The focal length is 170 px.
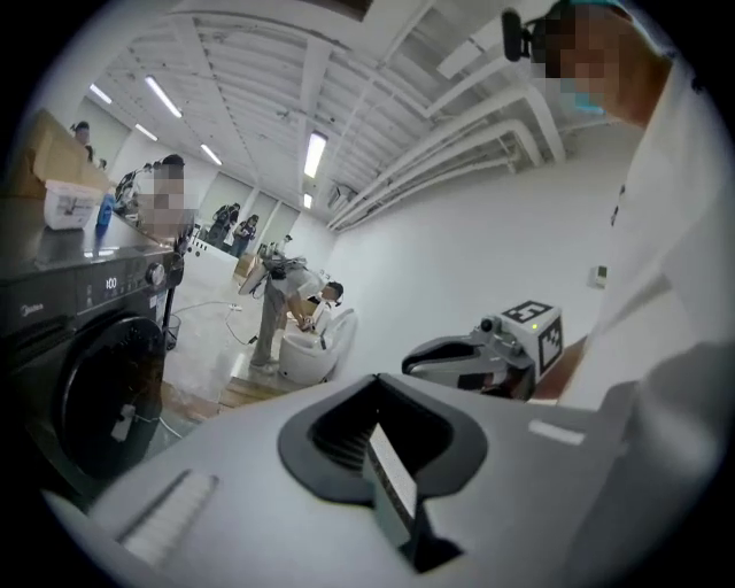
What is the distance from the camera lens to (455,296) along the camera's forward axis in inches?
40.56

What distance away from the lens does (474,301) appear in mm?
903

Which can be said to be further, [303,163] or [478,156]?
[303,163]

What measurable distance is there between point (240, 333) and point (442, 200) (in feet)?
9.530

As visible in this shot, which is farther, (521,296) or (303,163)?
(303,163)

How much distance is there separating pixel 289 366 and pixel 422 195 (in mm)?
2514

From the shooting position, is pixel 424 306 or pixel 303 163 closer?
pixel 424 306

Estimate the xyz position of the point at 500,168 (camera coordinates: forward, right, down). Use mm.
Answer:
(1004, 1021, -976)

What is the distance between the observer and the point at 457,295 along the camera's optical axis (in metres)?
1.018

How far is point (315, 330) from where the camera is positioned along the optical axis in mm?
2446

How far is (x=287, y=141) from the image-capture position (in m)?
2.234

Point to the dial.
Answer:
(159,273)

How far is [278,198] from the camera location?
4.196 metres

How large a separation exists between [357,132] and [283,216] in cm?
349.6

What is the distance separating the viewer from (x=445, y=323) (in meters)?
1.016

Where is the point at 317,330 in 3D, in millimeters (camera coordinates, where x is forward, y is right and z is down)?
(2456, -790, 578)

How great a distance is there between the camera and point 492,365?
144 mm

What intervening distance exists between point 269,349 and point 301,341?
1.200ft
